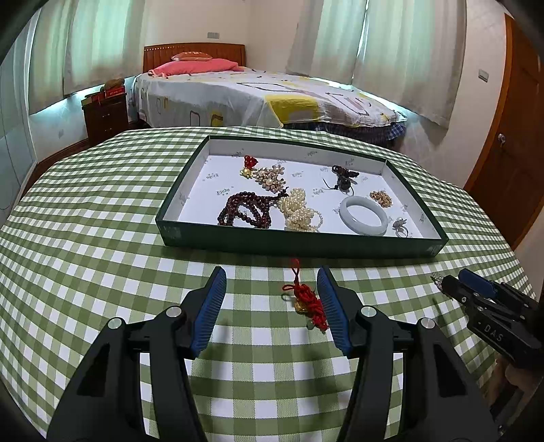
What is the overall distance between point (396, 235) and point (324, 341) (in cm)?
17.6

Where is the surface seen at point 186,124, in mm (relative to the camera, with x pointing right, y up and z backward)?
(-394, 435, -835)

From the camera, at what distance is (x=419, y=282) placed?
0.616 feet

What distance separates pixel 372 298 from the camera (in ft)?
0.564

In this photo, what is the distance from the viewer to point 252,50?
211.5cm

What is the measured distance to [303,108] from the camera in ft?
1.917

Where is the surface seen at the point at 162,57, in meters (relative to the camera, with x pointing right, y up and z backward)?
(-1.202, 1.762, -1.532)

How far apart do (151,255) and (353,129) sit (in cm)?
95.5

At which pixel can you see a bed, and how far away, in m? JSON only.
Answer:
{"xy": [258, 99], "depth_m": 0.508}

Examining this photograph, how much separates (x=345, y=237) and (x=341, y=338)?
0.119 m

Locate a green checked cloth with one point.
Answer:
[85, 238]

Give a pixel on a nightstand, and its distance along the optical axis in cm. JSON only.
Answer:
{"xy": [105, 116], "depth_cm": 129.8}

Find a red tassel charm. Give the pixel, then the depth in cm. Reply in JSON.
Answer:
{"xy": [306, 301], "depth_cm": 15.1}

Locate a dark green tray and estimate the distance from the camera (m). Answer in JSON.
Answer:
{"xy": [299, 243], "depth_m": 0.184}

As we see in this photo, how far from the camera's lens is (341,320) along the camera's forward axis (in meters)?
0.075

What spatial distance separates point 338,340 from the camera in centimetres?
7.2

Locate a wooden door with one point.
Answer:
[510, 153]

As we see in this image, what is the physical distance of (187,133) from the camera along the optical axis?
39.9 centimetres

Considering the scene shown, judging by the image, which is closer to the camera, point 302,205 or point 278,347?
point 278,347

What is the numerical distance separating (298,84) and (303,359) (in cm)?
129.2

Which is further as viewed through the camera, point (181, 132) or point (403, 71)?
point (403, 71)

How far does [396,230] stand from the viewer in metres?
0.245
